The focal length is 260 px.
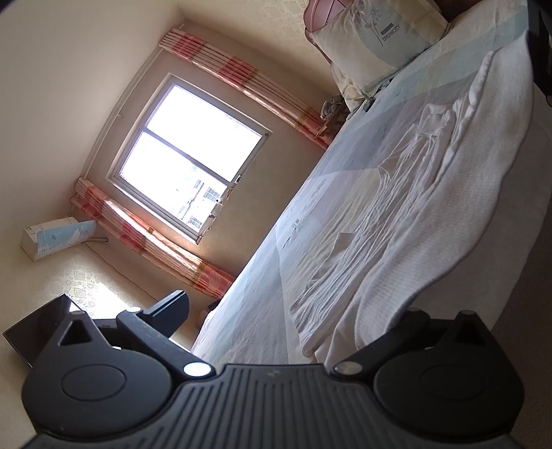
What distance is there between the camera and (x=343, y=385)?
0.174 ft

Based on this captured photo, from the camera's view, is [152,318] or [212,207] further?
[212,207]

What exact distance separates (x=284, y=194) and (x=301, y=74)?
4.198 ft

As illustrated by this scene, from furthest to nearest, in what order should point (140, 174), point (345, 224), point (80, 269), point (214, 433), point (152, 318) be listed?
point (140, 174) > point (80, 269) > point (345, 224) > point (152, 318) > point (214, 433)

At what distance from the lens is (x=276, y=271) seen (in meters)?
0.75

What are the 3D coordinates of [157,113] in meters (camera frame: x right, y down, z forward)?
(-1.316, -1.365, 2.497)

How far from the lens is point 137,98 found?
2342 mm

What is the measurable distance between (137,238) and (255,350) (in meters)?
2.46

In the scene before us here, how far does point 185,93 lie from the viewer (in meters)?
2.46

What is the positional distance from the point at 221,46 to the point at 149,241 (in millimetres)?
2244

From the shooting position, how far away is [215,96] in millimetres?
2388

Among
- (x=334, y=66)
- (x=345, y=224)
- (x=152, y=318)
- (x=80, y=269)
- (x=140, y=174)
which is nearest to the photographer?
(x=152, y=318)

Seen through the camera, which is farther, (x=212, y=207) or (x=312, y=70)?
(x=212, y=207)

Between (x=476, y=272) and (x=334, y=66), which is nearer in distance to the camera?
(x=476, y=272)

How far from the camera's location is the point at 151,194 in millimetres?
2669

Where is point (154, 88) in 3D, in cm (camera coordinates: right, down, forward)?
(-133.3, -162.1, 233.2)

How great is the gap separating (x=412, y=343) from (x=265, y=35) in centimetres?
253.1

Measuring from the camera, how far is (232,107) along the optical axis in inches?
95.15

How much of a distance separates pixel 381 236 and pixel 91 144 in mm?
3160

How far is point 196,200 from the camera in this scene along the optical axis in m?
2.70

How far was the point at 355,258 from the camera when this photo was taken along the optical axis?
365 millimetres

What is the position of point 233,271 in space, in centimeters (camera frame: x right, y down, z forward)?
(-42.5, 40.8, 270.9)

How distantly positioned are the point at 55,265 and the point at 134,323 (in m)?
2.60
